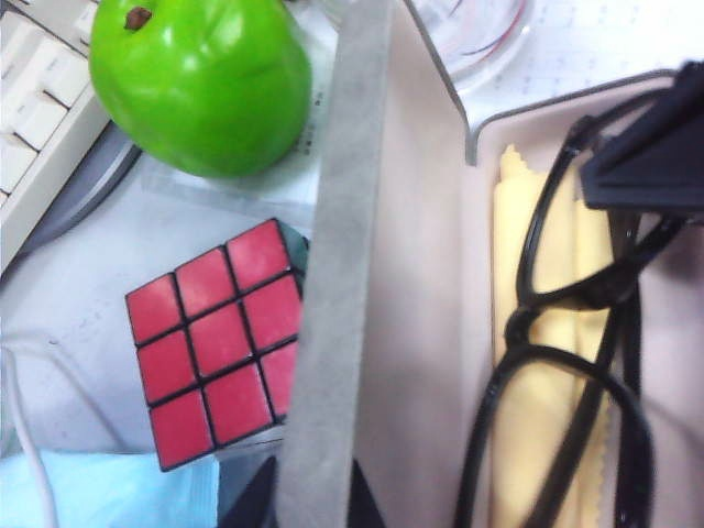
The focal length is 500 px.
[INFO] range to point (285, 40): 0.180 metres
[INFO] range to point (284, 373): 0.133 metres
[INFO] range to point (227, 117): 0.174 metres
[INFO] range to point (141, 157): 0.248 metres
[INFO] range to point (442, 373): 0.131 metres
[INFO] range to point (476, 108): 0.188 metres
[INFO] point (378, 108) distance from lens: 0.109 metres
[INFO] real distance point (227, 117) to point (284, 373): 0.094 metres
